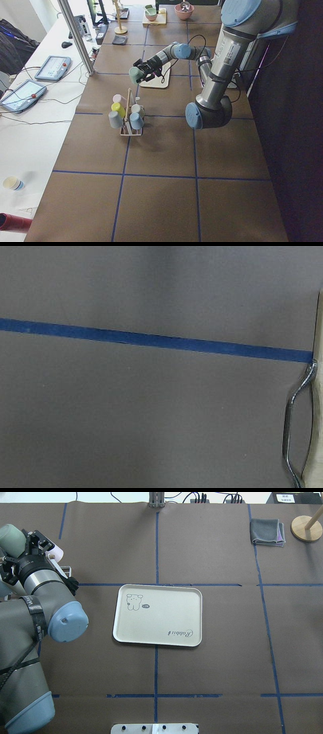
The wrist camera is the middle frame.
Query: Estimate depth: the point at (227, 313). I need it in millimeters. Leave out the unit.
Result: 307
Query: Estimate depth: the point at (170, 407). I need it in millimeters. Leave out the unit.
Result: 310
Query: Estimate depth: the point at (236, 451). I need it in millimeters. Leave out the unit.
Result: 307
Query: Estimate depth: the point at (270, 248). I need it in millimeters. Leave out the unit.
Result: 305
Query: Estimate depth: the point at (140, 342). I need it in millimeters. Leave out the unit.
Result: 311
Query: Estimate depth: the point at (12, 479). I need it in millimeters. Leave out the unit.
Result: 318
